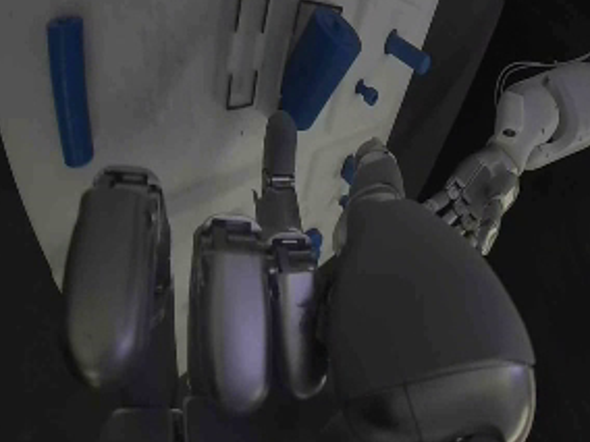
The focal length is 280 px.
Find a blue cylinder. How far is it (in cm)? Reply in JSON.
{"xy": [327, 46], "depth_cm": 14.9}
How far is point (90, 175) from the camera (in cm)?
11.6
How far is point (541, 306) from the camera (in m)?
0.699
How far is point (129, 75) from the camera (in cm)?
11.0
